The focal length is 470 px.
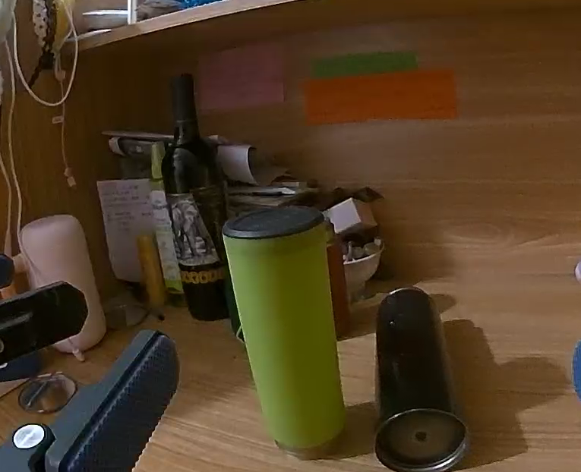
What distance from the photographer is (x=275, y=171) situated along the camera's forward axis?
0.652 meters

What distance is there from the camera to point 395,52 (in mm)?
554

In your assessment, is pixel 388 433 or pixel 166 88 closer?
pixel 388 433

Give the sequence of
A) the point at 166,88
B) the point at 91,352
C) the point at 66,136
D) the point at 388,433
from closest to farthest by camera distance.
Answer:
the point at 388,433 → the point at 91,352 → the point at 66,136 → the point at 166,88

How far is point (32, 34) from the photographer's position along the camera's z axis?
48.2 cm

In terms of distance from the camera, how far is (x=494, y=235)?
1.869 ft

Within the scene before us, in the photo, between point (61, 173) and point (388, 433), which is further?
point (61, 173)

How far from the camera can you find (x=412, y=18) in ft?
1.718

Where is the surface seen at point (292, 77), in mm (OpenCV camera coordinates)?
(-2, -221, 630)

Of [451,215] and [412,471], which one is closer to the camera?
[412,471]

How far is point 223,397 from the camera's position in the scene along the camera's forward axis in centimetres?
41.9

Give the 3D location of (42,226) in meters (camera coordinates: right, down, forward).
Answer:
(-0.285, -0.006, 0.480)

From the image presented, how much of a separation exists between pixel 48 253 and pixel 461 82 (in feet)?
1.725

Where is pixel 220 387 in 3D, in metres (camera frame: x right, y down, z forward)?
(-0.071, 0.146, 0.435)

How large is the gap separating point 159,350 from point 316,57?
0.569 m

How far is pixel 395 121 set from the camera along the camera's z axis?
1.918 ft

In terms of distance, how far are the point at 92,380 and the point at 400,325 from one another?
32.9cm

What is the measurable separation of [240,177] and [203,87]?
0.211 metres

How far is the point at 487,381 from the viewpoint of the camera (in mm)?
376

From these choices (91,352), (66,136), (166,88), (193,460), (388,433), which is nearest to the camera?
(388,433)

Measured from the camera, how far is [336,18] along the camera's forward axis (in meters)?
0.500

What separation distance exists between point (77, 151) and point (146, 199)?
0.394ft

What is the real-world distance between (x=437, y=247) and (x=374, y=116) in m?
0.196
